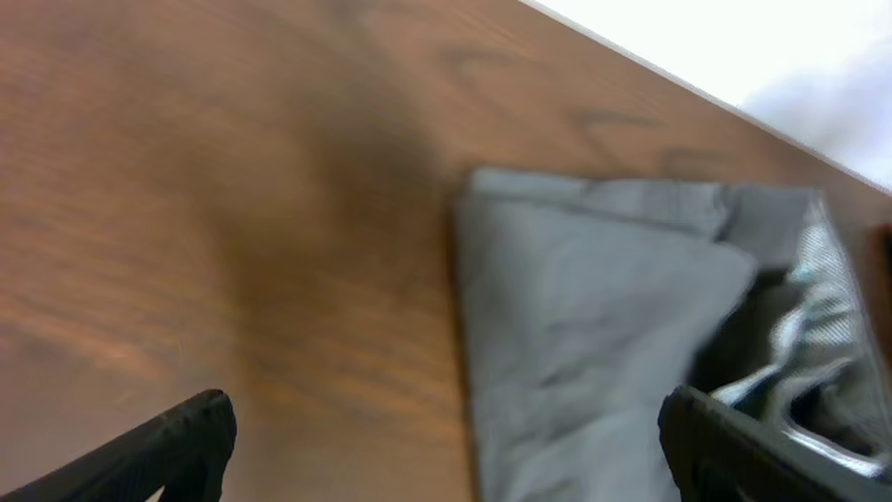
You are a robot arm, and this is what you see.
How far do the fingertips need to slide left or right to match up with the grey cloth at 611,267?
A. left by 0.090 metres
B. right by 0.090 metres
B
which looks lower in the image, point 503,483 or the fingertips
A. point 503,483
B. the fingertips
A
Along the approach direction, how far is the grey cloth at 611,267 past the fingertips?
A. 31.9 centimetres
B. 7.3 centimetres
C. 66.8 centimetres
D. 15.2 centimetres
D
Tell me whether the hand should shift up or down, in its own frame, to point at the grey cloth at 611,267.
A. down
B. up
A
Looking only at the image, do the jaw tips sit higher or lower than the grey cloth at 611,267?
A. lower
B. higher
A
